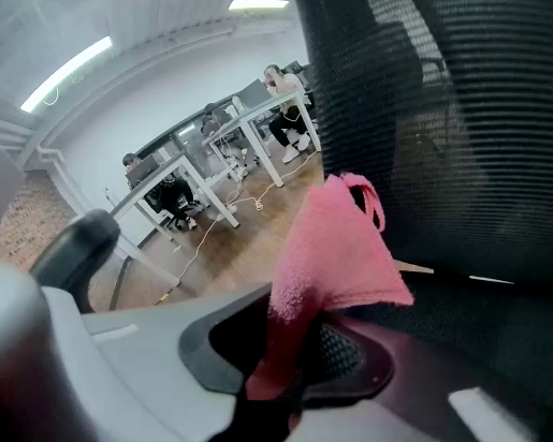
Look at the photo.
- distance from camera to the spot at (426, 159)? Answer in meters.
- It's roughly 0.05 m from the lens.
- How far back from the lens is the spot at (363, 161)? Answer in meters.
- Estimated at 0.07 m.
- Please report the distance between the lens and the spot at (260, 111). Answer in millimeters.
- Somewhere near 1148 mm.
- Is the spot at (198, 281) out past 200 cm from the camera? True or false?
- false
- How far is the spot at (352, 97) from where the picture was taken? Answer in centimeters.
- Close to 6 cm.
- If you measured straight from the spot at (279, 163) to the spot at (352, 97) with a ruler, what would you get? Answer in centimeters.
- Straight line: 207 cm.
